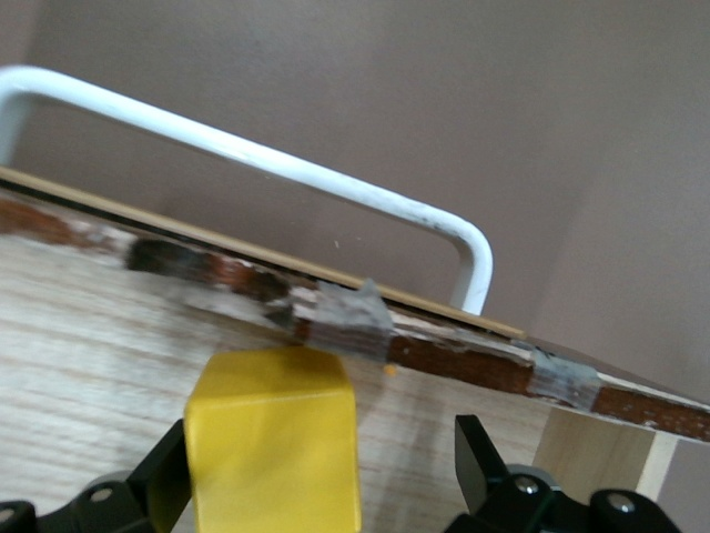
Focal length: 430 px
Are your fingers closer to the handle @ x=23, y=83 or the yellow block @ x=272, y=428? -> The yellow block.
